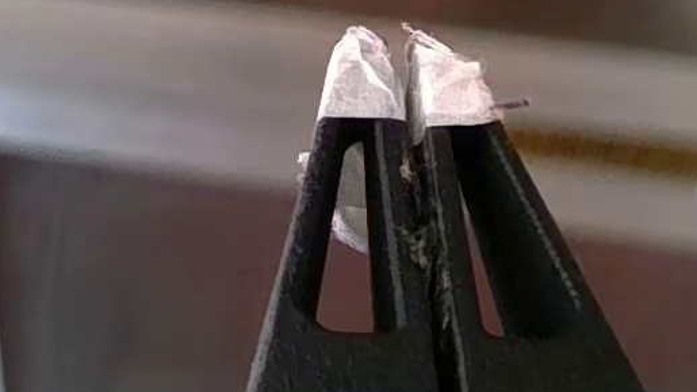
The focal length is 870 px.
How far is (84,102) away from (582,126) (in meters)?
0.215

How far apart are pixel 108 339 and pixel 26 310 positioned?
0.046 meters

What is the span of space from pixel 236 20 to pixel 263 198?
8.8cm

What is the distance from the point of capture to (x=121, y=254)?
1.407 feet

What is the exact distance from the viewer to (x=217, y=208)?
406 mm

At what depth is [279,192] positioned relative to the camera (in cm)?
39.8

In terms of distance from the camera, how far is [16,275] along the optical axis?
441mm

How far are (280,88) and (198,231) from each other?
9.1cm

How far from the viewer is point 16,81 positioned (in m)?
0.364

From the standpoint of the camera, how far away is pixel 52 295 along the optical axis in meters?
0.450

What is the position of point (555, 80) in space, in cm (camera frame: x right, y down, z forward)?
(8.6, -4.9, 36.7)

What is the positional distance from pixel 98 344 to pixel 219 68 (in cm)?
19.2

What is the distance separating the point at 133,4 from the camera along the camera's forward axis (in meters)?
0.347

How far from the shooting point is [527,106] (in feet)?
1.233

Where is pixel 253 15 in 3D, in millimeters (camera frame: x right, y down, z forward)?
(-40, -74, 352)

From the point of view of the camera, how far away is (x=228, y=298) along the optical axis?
446 millimetres

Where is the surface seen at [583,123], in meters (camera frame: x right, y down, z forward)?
(0.100, -0.032, 0.378)
